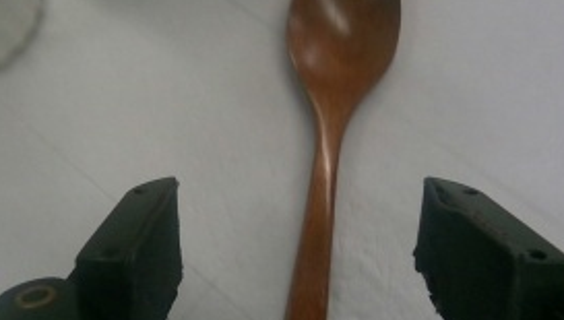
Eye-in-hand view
From the camera, how far is the spot at [327, 306]? No need to be exact. The z-distance from the camera to the spot at [327, 306] is 15 centimeters.
So how far away from us is the brown wooden spoon seen at [343, 23] in this picture? No need to be exact. In this image, the depth of the brown wooden spoon seen at [343, 23] is roughly 17 centimeters.
Distance of the spot at [395, 46] from the lens? No need to be exact. Along the camera's viewing axis, the spot at [395, 46] is 17 centimeters out.
How much extra depth does the spot at [527, 106] have over the spot at [461, 203]? No need to be exact. The additional distance from the camera to the spot at [527, 106], beyond the spot at [461, 203], is 8 centimeters.
depth from camera for the spot at [459, 36]
No need to be exact. Looking through the camera, the spot at [459, 36] is about 18 centimeters away.
How much is the distance from the spot at [461, 203] to the brown wooden spoon seen at [343, 23]? No need to be exact. The vector from the spot at [461, 203] to the brown wooden spoon seen at [343, 23] has a length of 10 centimeters.
